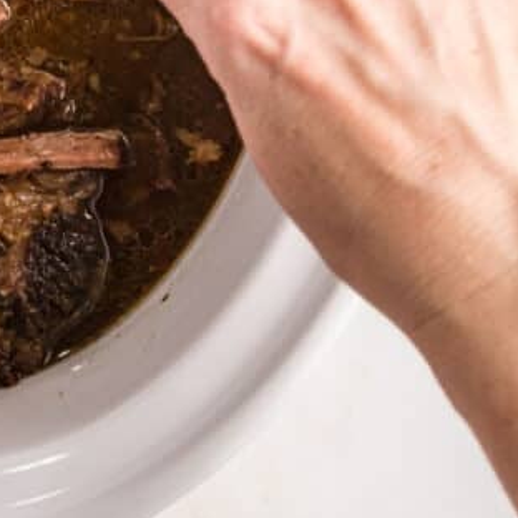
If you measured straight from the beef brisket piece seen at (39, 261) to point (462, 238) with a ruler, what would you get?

6.2 inches.

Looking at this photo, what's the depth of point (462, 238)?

18.5 inches.

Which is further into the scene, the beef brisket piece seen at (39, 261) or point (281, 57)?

The beef brisket piece seen at (39, 261).

